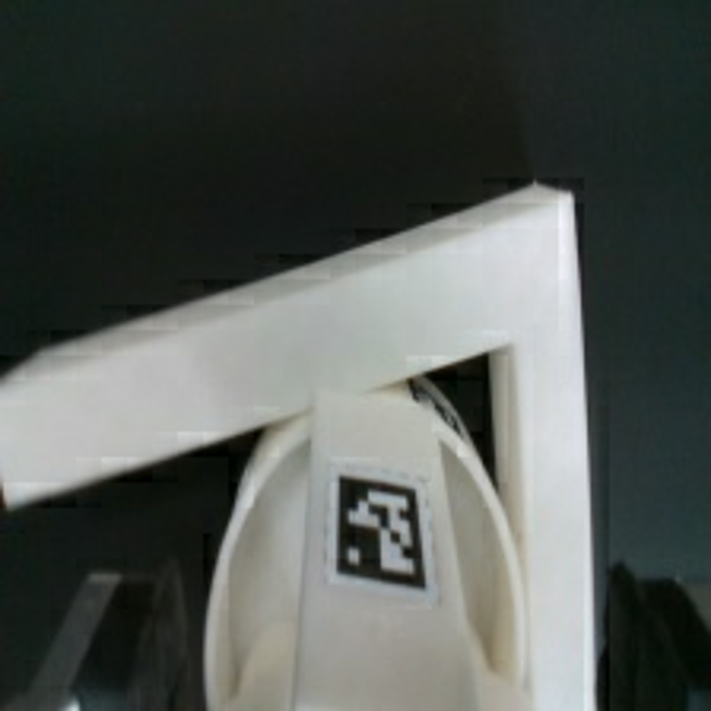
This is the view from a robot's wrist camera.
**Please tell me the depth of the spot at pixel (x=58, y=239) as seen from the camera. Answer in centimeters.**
16.5 cm.

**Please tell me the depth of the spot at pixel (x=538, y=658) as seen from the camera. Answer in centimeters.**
16.3 cm.

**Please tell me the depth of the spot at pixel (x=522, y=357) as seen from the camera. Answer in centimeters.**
15.0 cm.

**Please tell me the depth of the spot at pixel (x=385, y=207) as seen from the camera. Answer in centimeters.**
17.0 cm.

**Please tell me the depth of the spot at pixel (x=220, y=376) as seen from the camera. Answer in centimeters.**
14.4 cm.

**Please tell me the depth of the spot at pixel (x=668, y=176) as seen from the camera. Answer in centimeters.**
17.4 cm.

